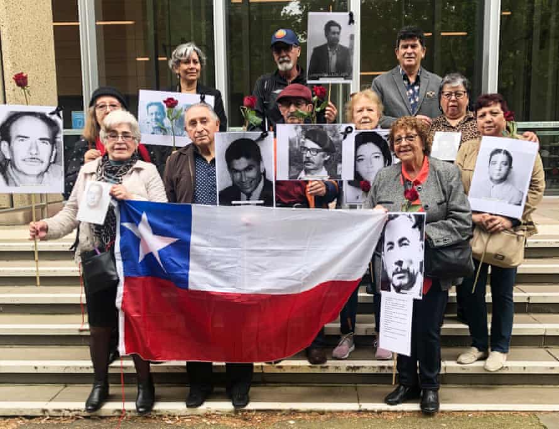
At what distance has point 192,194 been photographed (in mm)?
3607

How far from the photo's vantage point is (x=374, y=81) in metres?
4.70

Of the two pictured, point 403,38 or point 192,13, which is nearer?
point 403,38

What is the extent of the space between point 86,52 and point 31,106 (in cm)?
432

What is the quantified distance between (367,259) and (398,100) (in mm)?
1761

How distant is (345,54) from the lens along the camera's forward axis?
4.48 m

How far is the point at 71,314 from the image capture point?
16.2 feet

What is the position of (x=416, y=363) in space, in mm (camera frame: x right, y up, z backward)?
(968, -1053, -3564)

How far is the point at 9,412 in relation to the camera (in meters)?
3.71

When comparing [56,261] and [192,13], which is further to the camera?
[192,13]

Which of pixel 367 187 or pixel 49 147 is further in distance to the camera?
pixel 49 147

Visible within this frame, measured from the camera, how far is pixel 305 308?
3523 millimetres

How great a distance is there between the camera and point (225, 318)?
3480 millimetres

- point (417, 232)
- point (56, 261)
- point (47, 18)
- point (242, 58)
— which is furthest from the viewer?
point (242, 58)

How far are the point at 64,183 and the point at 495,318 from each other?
3.80 metres

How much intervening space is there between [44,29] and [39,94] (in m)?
1.00

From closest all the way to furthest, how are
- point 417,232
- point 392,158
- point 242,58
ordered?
point 417,232, point 392,158, point 242,58

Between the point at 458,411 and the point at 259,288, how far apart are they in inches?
66.3

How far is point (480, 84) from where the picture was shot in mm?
8445

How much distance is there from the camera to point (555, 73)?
10297 mm

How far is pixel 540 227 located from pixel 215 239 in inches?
180

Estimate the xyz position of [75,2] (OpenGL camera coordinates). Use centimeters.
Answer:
(-370, 384, -910)

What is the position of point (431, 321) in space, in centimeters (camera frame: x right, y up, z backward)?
(102, -72, -339)
